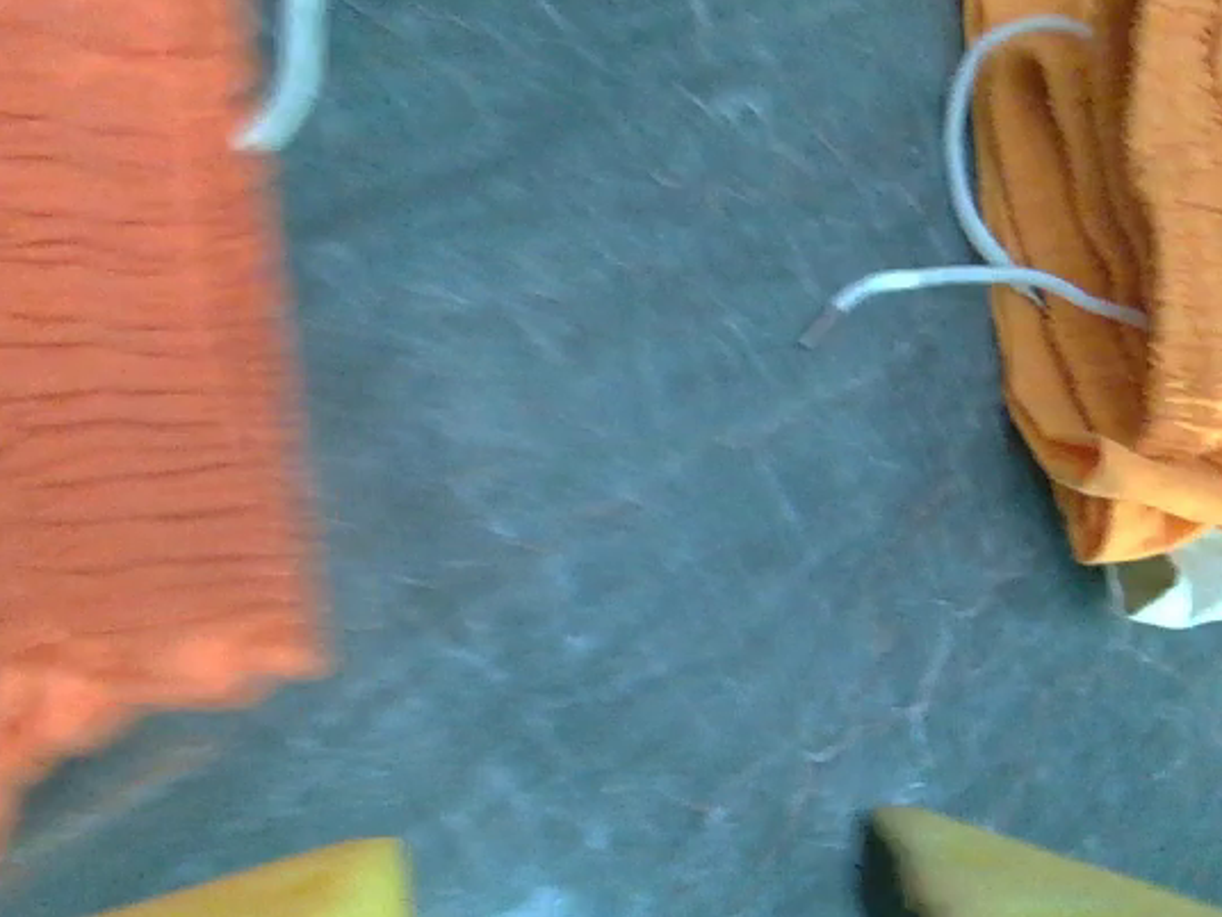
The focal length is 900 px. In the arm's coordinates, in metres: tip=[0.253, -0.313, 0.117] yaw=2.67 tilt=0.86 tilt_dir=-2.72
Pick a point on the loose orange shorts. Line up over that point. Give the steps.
Loose orange shorts: at (80, 391)
Spot straight below the gripper: (327, 782)
Offset right in the picture ≈ -0.049 m
Offset up in the picture ≈ 0.069 m
Picture right, in the arm's axes = (cos(yaw), sin(yaw)) = (cos(2.67), sin(2.67)) = (-0.891, 0.454)
Picture up, in the arm's axes = (-sin(yaw), cos(yaw)) = (-0.454, -0.891)
Move = offset right · picture right + offset up · picture up = -0.049 · (-0.891, 0.454) + 0.069 · (-0.454, -0.891) = (0.012, -0.084) m
New position = tip + move = (0.253, -0.313) + (0.012, -0.084) = (0.265, -0.397) m
Length of the move = √(0.012² + (-0.084)²) = 0.085 m
Lined up before the move (within 0.02 m)? 0.085 ≥ 0.02, so no
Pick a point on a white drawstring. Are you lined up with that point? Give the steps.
White drawstring: at (956, 149)
Spot straight below the gripper: (327, 782)
Offset right in the picture ≈ 0.208 m
Offset up in the picture ≈ 0.205 m
Picture right, in the arm's axes = (cos(yaw), sin(yaw)) = (cos(2.67), sin(2.67)) = (-0.891, 0.454)
Picture up, in the arm's axes = (-sin(yaw), cos(yaw)) = (-0.454, -0.891)
Move = offset right · picture right + offset up · picture up = 0.208 · (-0.891, 0.454) + 0.205 · (-0.454, -0.891) = (-0.278, -0.088) m
New position = tip + move = (0.253, -0.313) + (-0.278, -0.088) = (-0.025, -0.401) m
Length of the move = √((-0.278)² + (-0.088)²) = 0.292 m
Lined up (within 0.02 m)? 0.292 ≥ 0.02, so no
